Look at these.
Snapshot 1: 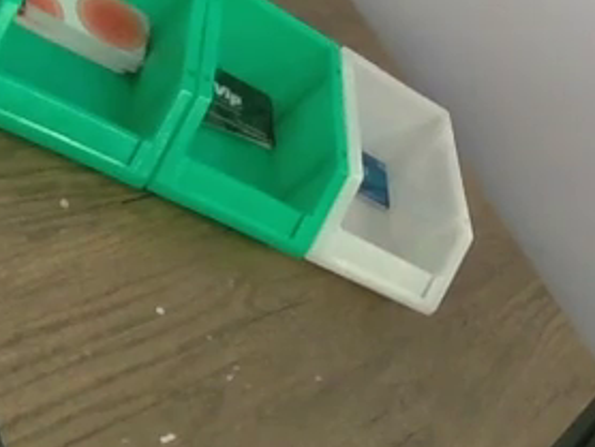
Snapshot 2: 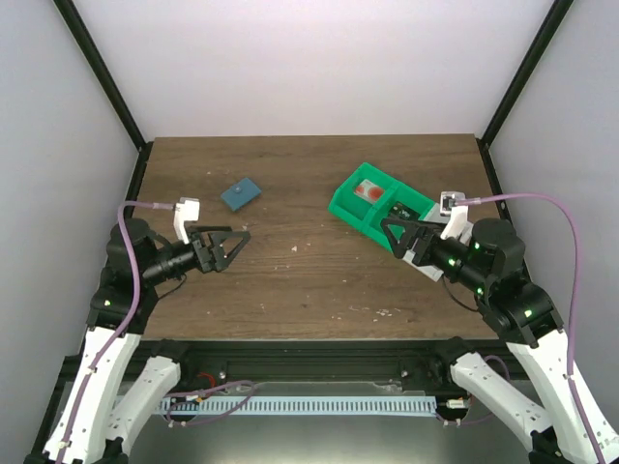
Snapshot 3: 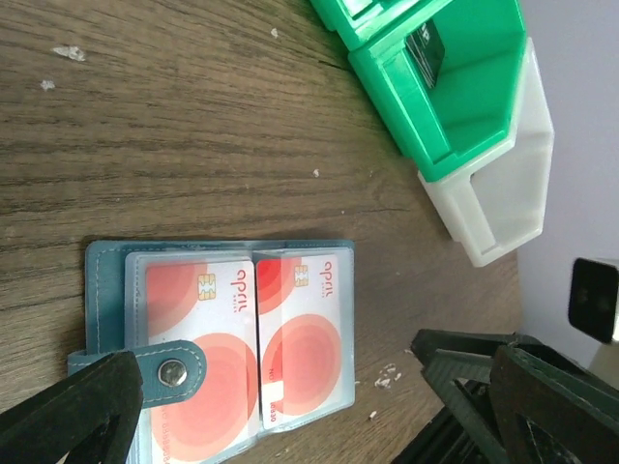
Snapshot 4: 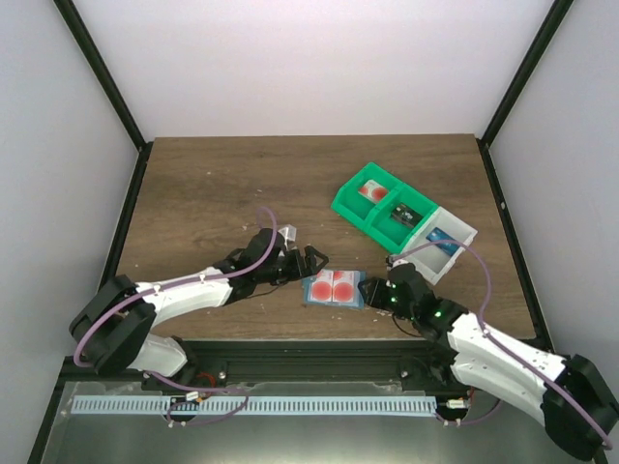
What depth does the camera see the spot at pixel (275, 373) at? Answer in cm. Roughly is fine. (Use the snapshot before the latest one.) roughly 19 cm
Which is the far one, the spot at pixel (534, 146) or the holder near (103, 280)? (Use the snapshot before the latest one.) the spot at pixel (534, 146)
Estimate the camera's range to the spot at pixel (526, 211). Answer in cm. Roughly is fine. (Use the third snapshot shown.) roughly 36 cm
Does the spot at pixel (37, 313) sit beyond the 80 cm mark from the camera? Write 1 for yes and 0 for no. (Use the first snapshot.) 0
